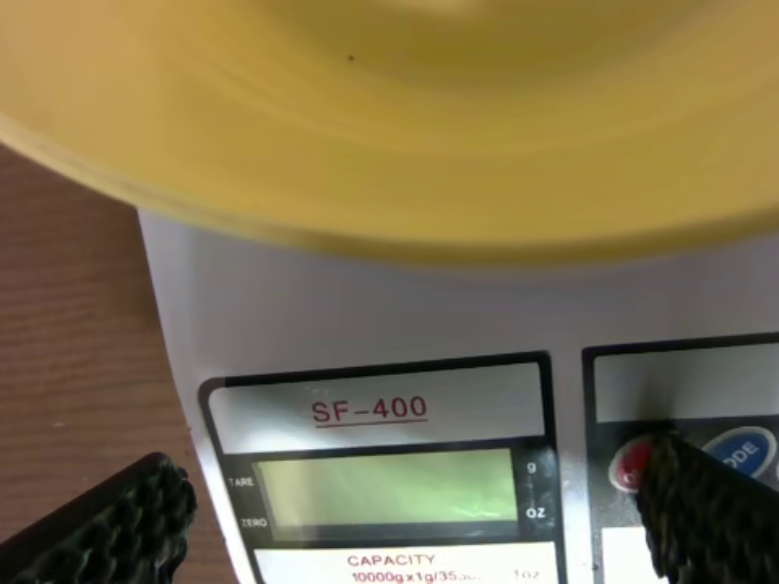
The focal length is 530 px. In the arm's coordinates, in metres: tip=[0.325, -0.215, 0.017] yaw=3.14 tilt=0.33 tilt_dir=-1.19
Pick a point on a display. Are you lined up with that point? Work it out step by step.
Display: at (430, 487)
Going straight down, the gripper lands at: (411, 461)
Offset right in the picture ≈ 0.004 m
Offset up in the picture ≈ -0.006 m
Picture right, in the arm's axes = (cos(yaw), sin(yaw)) = (cos(3.14), sin(3.14)) = (-1.000, 0.002)
Picture up, in the arm's axes = (-sin(yaw), cos(yaw)) = (-0.002, -1.000)
Move = offset right · picture right + offset up · picture up = 0.004 · (-1.000, 0.002) + (-0.006) · (-0.002, -1.000) = (-0.004, 0.006) m
New position = tip + move = (0.325, -0.215) + (-0.004, 0.006) = (0.321, -0.209) m
Length of the move = √((-0.004)² + 0.006²) = 0.007 m
Lined up (within 0.02 m)? 0.007 < 0.02, so yes
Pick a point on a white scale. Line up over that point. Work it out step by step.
White scale: at (383, 378)
Going straight down, the gripper lands at: (411, 461)
Offset right in the picture ≈ -0.005 m
Offset up in the picture ≈ 0.018 m
Picture right, in the arm's axes = (cos(yaw), sin(yaw)) = (cos(3.14), sin(3.14)) = (-1.000, 0.002)
Picture up, in the arm's axes = (-sin(yaw), cos(yaw)) = (-0.002, -1.000)
Move = offset right · picture right + offset up · picture up = -0.005 · (-1.000, 0.002) + 0.018 · (-0.002, -1.000) = (0.005, -0.018) m
New position = tip + move = (0.325, -0.215) + (0.005, -0.018) = (0.330, -0.233) m
Length of the move = √(0.005² + (-0.018)²) = 0.019 m
Already lined up (within 0.02 m)? 0.019 < 0.02, so yes
